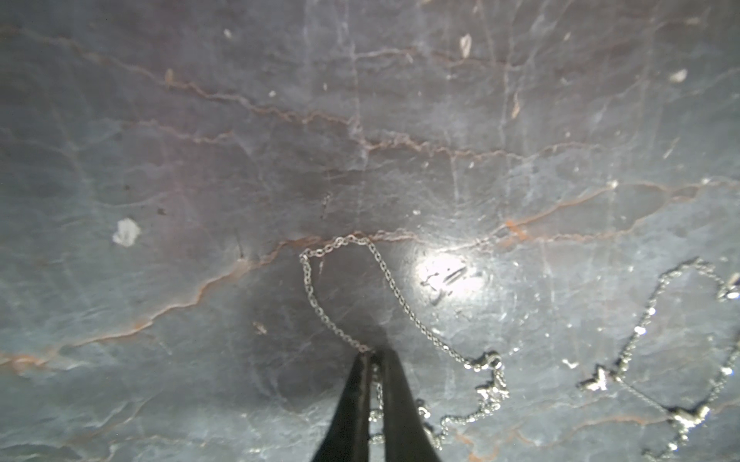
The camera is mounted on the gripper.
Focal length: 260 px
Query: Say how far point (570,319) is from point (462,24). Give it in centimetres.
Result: roughly 10.5 cm
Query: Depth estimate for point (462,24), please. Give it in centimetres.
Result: roughly 6.9 cm
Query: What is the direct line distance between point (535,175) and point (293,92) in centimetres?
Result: roughly 7.7 cm
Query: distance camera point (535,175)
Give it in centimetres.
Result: roughly 8.3 cm
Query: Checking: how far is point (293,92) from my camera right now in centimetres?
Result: roughly 6.8 cm
